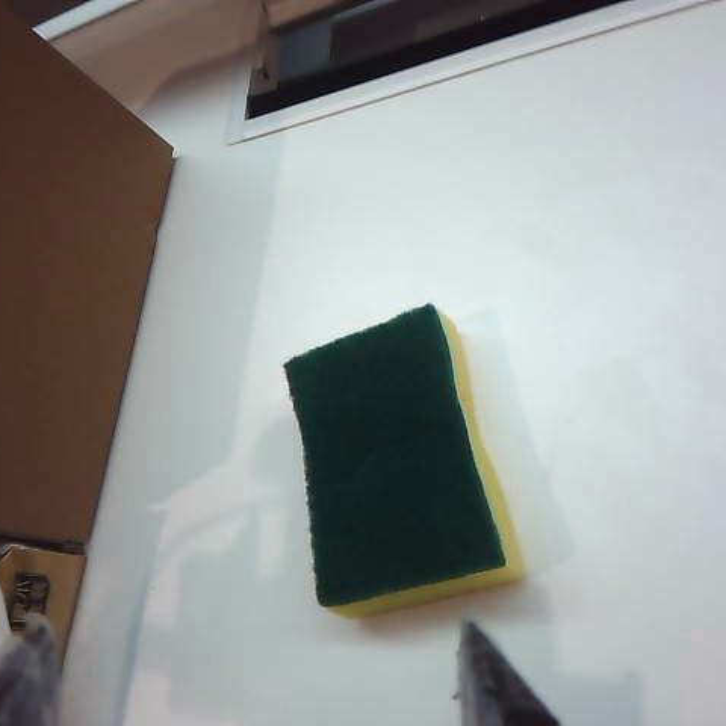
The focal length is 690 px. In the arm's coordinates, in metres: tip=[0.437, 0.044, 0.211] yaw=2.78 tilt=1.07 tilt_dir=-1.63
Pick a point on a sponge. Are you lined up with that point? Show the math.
Sponge: at (412, 528)
Where the gripper would land, going straight down: (544, 671)
Offset right in the image ≈ -0.034 m
Offset up in the image ≈ 0.044 m
Image right, in the arm's axes = (cos(yaw), sin(yaw)) = (cos(2.78), sin(2.78)) = (-0.935, 0.354)
Image up, in the arm's axes = (-sin(yaw), cos(yaw)) = (-0.354, -0.935)
Move = offset right × image right + offset up × image up = -0.034 × (-0.935, 0.354) + 0.044 × (-0.354, -0.935) = (0.016, -0.053) m
Target = tip + move = (0.437, 0.044) + (0.016, -0.053) = (0.453, -0.009) m
Distance to move = √(0.016² + (-0.053)²) = 0.055 m
Lined up (within 0.02 m)? 0.055 ≥ 0.02, so no
